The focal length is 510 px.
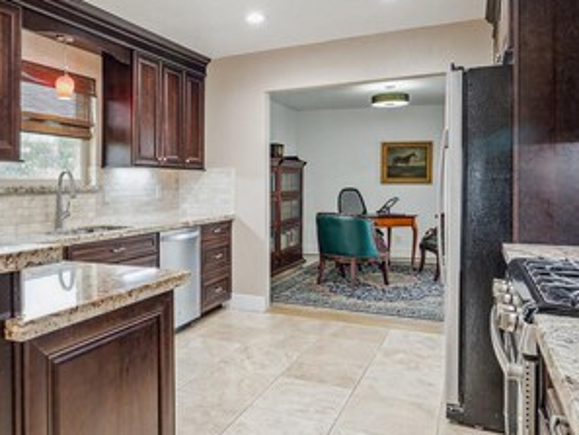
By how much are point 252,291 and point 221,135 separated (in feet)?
5.21

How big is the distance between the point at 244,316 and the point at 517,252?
2.89 metres

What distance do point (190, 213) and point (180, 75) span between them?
1.41 metres

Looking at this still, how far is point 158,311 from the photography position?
158 centimetres

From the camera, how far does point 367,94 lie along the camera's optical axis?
7406 mm

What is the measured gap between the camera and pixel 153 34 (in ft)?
13.7

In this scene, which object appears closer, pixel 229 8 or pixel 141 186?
pixel 229 8

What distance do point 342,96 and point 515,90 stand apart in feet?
16.1

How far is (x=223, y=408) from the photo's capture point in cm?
285

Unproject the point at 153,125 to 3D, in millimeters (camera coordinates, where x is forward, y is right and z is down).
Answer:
(4306, -1221, -804)

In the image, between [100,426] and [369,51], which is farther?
[369,51]

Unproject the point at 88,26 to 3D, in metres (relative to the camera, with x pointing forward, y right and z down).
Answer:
(3.55, -1.51, -1.42)

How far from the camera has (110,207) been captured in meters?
4.33

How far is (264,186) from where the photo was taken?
5.02 metres

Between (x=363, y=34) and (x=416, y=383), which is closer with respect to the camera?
(x=416, y=383)

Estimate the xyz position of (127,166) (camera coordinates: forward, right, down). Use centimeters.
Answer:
(410, -138, -43)

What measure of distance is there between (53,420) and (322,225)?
5027 mm

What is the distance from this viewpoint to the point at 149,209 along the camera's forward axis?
483 centimetres

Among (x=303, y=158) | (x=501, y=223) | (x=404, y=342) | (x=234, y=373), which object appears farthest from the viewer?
(x=303, y=158)

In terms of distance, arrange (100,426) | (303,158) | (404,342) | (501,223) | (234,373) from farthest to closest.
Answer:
(303,158), (404,342), (234,373), (501,223), (100,426)

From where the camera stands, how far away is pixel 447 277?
115 inches

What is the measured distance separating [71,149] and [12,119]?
1081mm

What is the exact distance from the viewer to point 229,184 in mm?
5111
